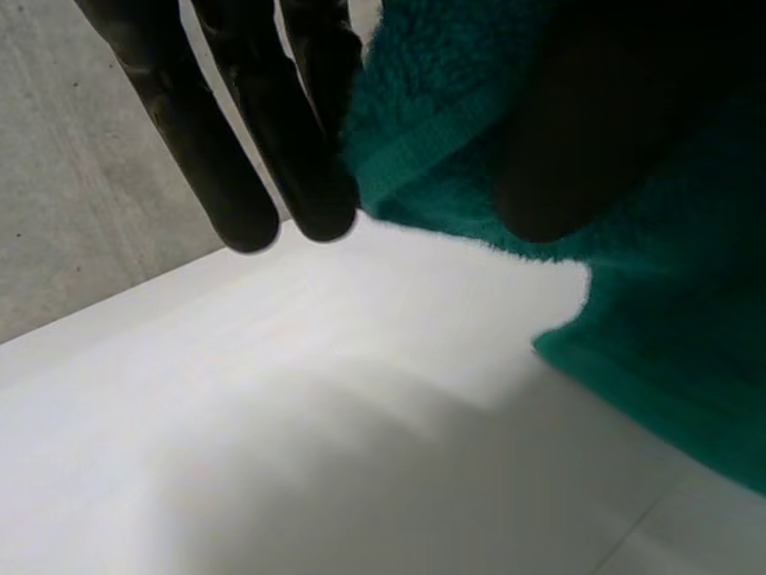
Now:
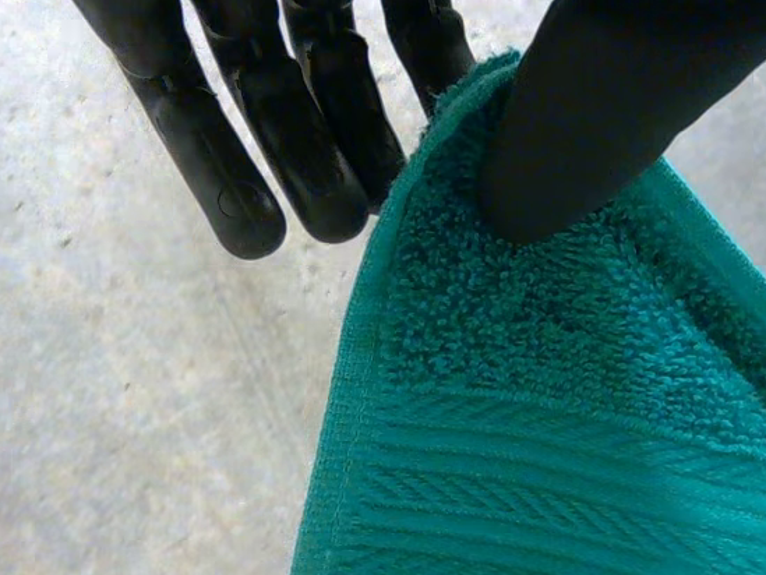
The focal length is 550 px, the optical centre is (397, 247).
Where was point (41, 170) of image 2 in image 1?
out of view
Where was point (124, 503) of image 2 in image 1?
out of view
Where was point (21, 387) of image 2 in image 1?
out of view
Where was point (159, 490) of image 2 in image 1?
out of view
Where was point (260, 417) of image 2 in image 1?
[14, 80]
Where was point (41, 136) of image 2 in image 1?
out of view
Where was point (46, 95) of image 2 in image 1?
out of view
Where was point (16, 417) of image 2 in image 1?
out of view
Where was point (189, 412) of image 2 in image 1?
out of view
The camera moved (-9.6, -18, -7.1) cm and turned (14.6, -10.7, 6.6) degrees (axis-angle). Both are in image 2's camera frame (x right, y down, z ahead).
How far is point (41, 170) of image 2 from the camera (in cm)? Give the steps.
Match in image 1: out of view, so can't triangulate
Estimated depth: about 60.0 cm
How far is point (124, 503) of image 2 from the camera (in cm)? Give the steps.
Match in image 1: out of view, so can't triangulate
Estimated depth: about 57.1 cm
